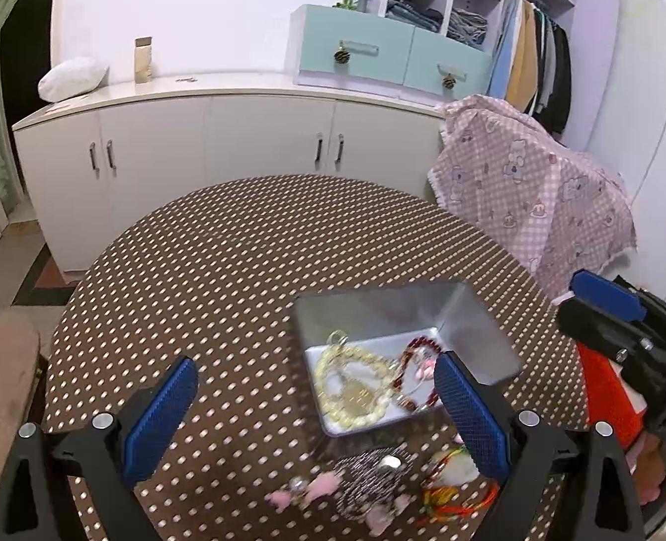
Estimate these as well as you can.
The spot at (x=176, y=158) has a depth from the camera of 0.828 m.
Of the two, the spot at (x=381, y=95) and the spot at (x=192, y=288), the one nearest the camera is the spot at (x=192, y=288).
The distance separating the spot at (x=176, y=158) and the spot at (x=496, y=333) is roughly 0.960 m.
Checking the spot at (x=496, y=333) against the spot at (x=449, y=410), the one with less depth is the spot at (x=449, y=410).
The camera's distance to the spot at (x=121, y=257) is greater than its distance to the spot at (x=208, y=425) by 0.096 m.
